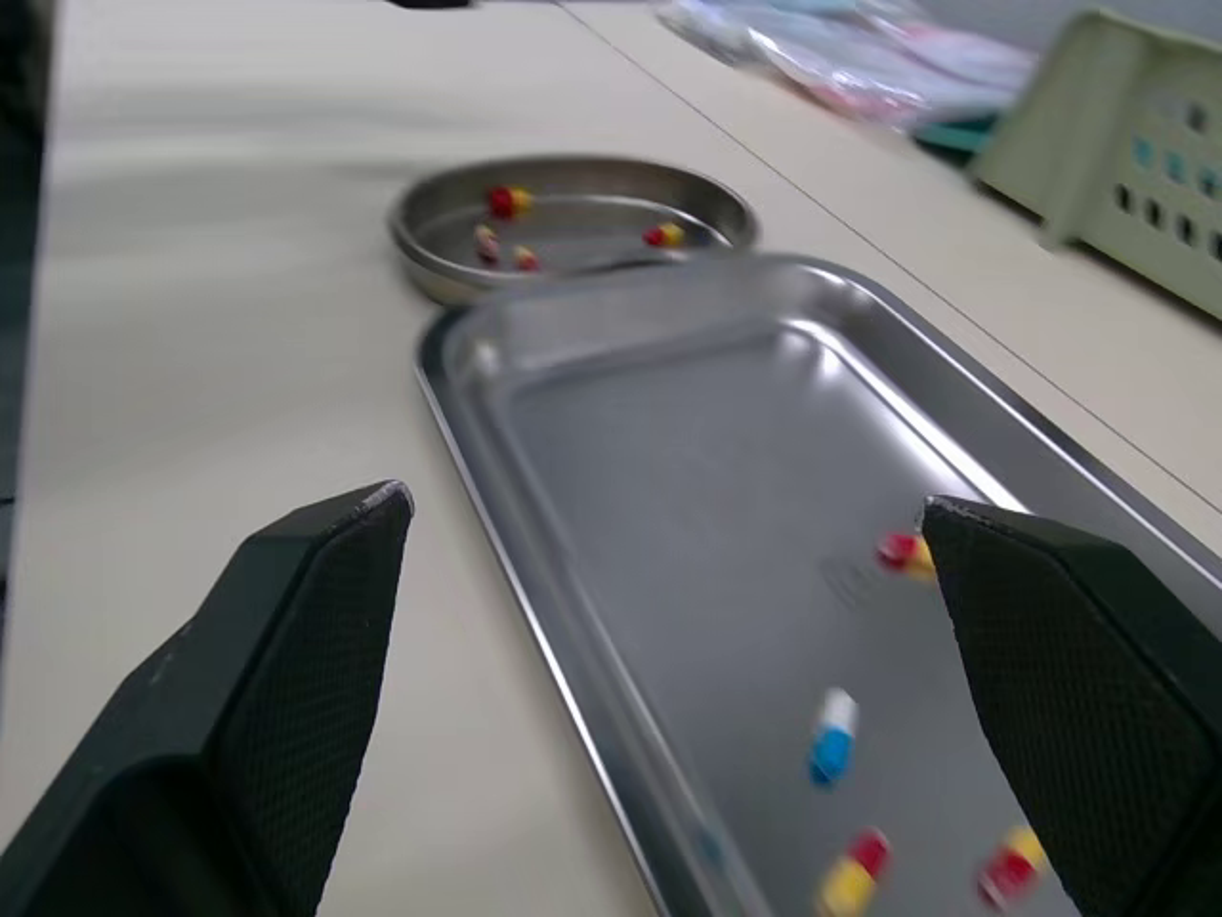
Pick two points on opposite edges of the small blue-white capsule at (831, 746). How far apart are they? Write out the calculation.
Actual span ≈ 2.6 cm
Edges: (823, 786), (844, 691)
Span in the image = √((844 − 823)² + (786 − 691)²) = 97 px
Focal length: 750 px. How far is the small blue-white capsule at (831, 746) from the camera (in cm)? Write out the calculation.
Depth = focal length × actual span ÷ span in the image = 750 × 2.6 ÷ 97 = 20.1 cm
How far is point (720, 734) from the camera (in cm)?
19.7
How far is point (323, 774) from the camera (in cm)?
7.0
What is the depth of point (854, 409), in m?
0.30
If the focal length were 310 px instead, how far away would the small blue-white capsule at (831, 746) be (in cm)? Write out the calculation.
Depth = focal length × actual span ÷ span in the image = 310 × 2.6 ÷ 97 = 8.3 cm
